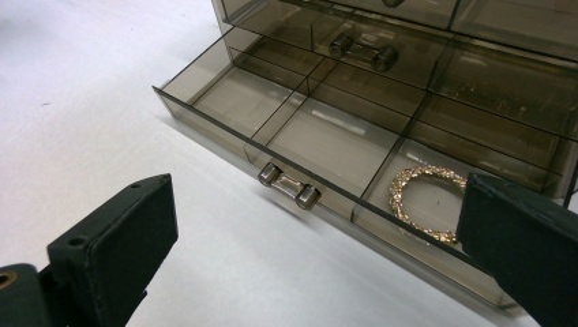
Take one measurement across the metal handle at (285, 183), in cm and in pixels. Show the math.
True size ≈ 3.4 cm
Endpoints: (262, 169), (315, 202)
Apparent size = √((315 - 262)² + (202 - 169)²) = 62 px
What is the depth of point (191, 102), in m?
0.221
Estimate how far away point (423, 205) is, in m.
0.157
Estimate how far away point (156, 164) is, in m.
0.195
